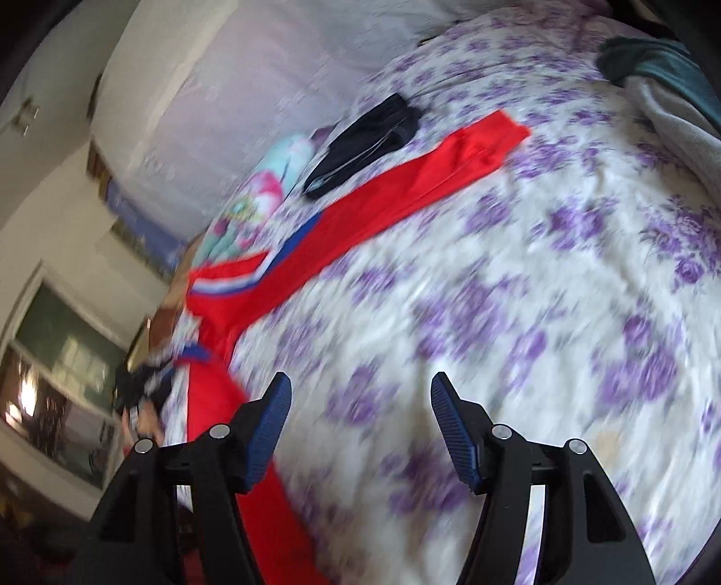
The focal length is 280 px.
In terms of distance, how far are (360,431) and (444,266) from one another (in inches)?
4.88

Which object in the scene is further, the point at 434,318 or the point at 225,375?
the point at 225,375

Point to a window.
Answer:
(58, 360)

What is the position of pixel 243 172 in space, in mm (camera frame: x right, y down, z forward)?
(-463, -521, 913)

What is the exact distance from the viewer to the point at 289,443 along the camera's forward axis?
0.589ft

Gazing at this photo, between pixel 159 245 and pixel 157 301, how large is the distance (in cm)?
43.8

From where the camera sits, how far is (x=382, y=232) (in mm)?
269

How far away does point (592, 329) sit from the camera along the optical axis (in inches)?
3.75

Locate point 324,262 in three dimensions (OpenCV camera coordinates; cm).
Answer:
(-4.3, -5.0, 30.6)

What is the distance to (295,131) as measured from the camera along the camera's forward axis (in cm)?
76.9

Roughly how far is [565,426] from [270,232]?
62.1 centimetres

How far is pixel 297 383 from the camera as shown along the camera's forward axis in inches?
8.46

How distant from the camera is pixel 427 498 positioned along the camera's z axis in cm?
10.4

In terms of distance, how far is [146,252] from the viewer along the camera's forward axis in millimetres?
1479

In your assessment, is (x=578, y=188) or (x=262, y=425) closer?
(x=262, y=425)

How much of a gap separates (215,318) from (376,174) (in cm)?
35.0

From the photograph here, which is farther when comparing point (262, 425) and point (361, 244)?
point (361, 244)

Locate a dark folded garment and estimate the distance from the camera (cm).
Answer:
[366,140], 46.0 cm

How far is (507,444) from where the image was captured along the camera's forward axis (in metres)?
0.066
